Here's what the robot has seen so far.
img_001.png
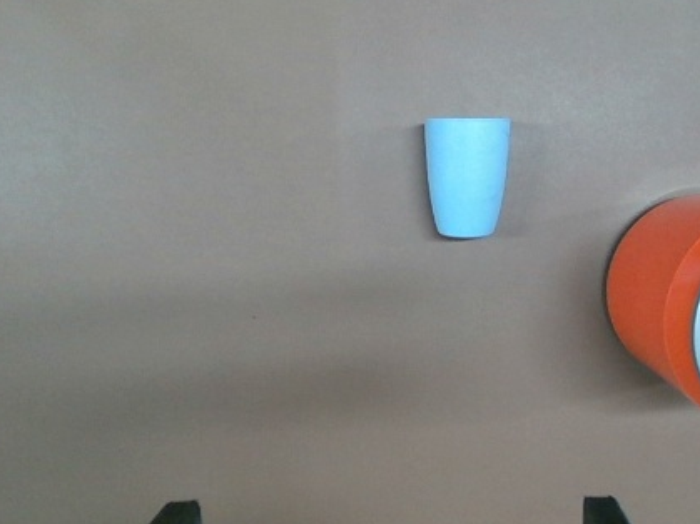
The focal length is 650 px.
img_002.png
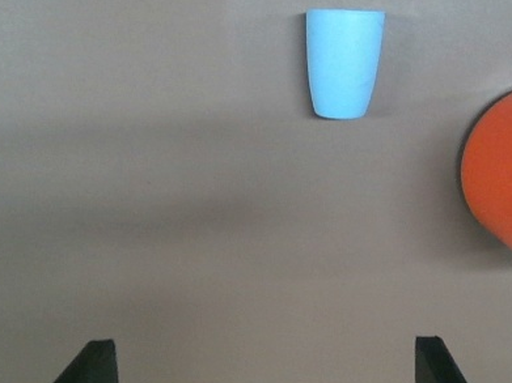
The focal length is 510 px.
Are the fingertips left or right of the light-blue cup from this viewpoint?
left

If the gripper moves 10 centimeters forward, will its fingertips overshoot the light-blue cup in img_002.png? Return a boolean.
False

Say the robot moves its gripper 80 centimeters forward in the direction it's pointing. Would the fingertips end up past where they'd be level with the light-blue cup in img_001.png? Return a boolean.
True

